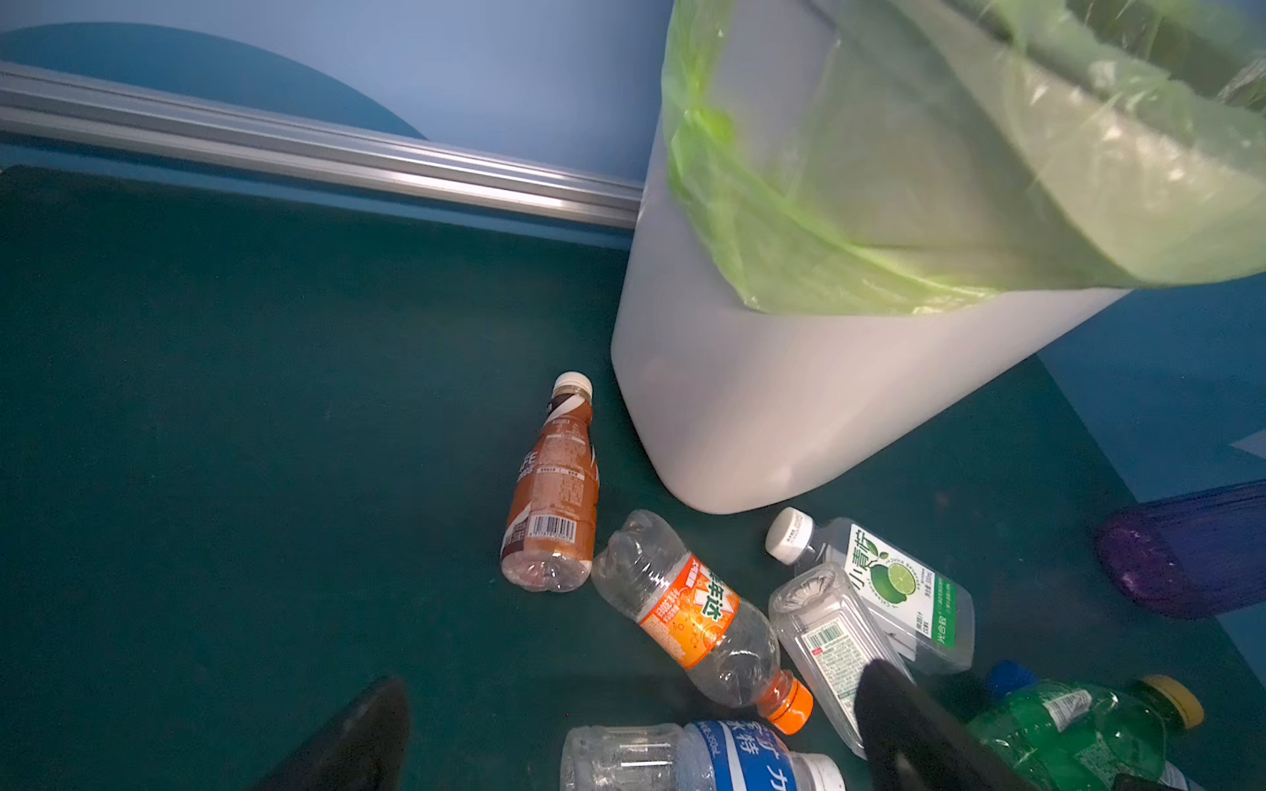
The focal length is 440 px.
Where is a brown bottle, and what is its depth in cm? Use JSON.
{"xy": [547, 542], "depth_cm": 25.7}
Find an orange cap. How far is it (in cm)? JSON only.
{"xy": [793, 712], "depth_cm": 27.1}
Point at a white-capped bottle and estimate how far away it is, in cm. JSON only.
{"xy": [920, 605], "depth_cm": 32.8}
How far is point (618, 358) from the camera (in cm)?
36.6
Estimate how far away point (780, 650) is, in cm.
28.8
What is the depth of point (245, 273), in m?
0.355
